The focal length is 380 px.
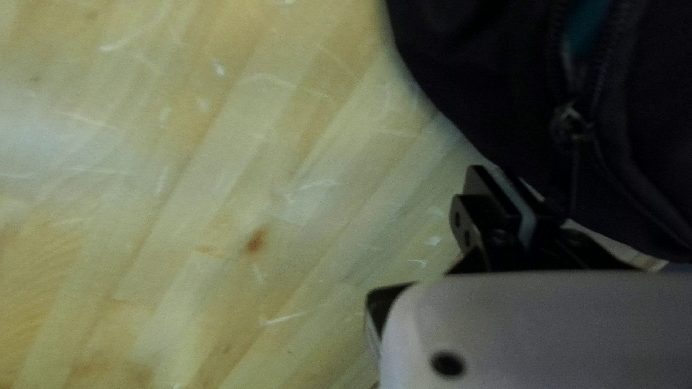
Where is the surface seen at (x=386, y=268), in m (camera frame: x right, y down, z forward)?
(0.039, 0.064, 0.304)

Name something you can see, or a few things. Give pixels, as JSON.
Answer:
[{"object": "zip slider", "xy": [570, 124]}]

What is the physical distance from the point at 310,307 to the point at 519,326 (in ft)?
0.80

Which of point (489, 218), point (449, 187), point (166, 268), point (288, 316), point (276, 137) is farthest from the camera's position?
point (288, 316)

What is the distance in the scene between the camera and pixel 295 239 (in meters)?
0.26

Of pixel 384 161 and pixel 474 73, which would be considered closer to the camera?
pixel 474 73

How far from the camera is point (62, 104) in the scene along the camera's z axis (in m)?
0.17

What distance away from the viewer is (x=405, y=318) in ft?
0.27

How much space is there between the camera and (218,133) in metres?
0.20

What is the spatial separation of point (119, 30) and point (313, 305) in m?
0.23

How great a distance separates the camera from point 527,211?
0.13 m

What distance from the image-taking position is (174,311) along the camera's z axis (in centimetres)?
26.3

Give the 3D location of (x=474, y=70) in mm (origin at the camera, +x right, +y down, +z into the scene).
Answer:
(66, -58, 184)

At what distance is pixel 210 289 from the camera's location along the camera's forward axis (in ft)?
0.85

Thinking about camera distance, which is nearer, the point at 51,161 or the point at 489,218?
the point at 489,218

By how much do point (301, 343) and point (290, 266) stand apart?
9.5cm

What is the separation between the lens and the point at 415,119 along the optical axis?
0.23m

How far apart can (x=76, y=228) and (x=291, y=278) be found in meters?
0.14
